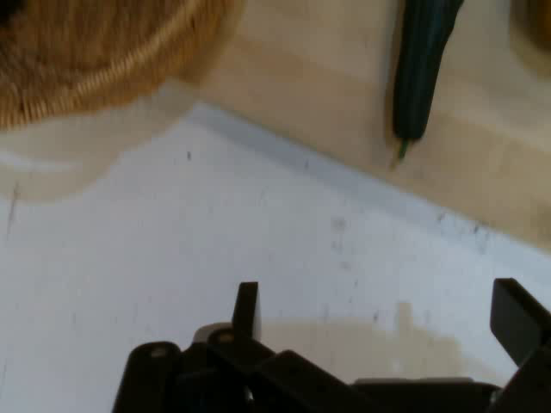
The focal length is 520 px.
measured depth of the wicker basket at (95, 52) (cm) = 36.2
depth at point (139, 288) (cm) = 33.5
point (491, 40) depth estimate (cm) = 31.5
distance from the wicker basket at (95, 52) to point (392, 358) (cm) = 27.8
